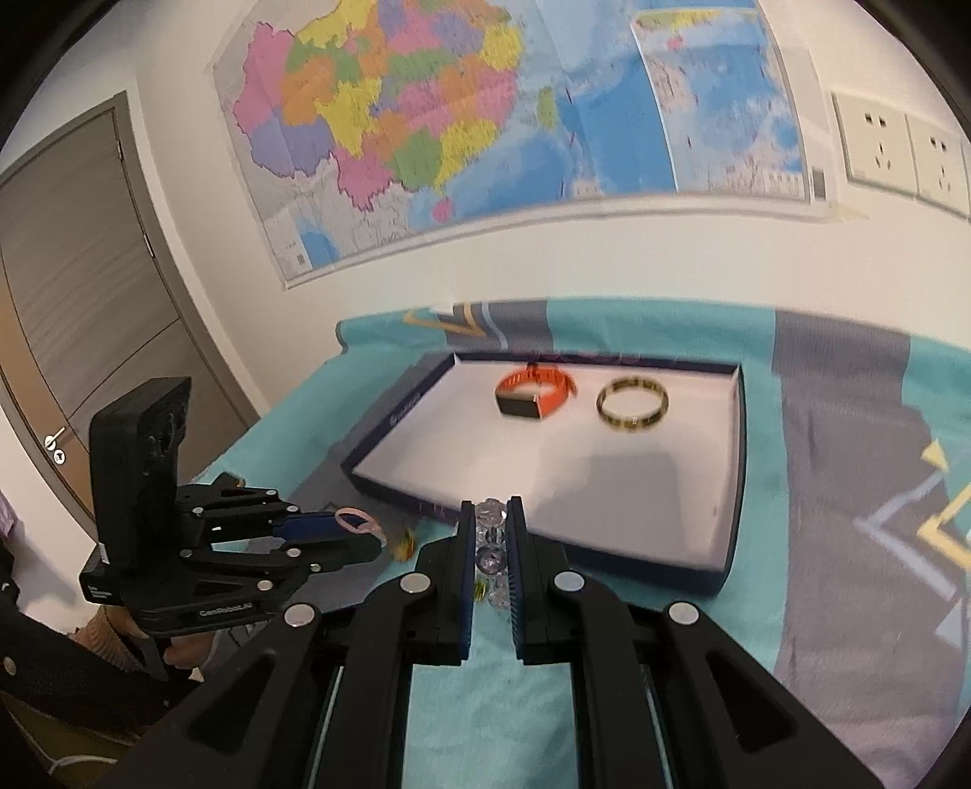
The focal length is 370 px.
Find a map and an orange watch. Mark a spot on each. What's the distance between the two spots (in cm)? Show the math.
Map: at (382, 124), depth ≈ 35.4 cm
Orange watch: at (514, 403), depth ≈ 32.2 cm
Gap in the image plane ≈ 39.9 cm
Depth gap = 35.4 − 32.2 = 3.2 cm
Distance = √(gap in the image plane² + depth gap²) = √(39.9² + 3.2²) = 40.0 cm
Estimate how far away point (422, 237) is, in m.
0.46
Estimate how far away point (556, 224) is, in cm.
35.6
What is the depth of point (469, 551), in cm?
9.1
